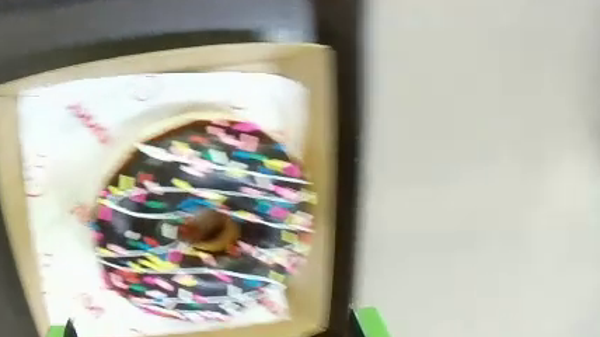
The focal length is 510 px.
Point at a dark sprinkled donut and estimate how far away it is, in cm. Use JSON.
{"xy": [203, 219], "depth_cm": 20.1}
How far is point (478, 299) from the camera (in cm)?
33.9
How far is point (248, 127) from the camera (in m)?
0.20
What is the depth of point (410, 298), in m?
0.31
